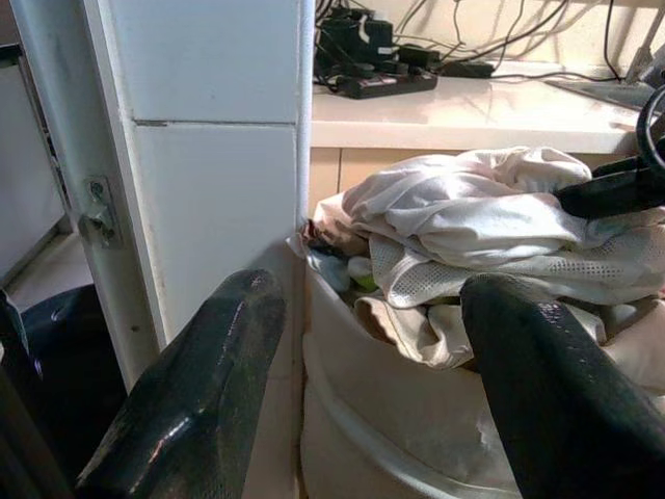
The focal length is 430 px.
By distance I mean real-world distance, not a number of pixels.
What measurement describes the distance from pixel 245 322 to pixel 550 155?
1.085ft

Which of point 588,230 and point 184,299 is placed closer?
point 588,230

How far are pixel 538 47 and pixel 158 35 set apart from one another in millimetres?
1011

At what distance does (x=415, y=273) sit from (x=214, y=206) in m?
0.18

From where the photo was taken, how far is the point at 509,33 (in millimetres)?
990

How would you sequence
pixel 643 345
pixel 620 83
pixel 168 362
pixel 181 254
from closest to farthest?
pixel 168 362
pixel 643 345
pixel 181 254
pixel 620 83

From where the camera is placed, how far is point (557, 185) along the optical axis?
1.030ft

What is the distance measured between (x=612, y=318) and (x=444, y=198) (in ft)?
0.43

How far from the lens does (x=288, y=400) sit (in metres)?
0.49

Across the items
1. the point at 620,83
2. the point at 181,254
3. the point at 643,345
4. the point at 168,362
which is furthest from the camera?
the point at 620,83

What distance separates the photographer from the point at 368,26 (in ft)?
2.80

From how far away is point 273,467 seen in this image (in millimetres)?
570

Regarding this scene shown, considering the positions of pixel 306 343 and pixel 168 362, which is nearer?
pixel 168 362

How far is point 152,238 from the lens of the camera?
14.06 inches

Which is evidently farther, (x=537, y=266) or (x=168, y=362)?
(x=537, y=266)

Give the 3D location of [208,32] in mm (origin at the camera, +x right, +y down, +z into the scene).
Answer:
(-86, -146, 284)

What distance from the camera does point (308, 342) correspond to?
0.41 meters

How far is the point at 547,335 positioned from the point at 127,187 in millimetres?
324

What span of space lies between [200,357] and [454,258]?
0.797ft

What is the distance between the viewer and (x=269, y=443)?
538 mm

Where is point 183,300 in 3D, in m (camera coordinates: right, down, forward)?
(-0.145, 0.048, 0.403)

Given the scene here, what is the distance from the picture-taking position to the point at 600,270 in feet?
0.89

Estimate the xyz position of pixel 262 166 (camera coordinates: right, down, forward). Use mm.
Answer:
(-61, -68, 347)
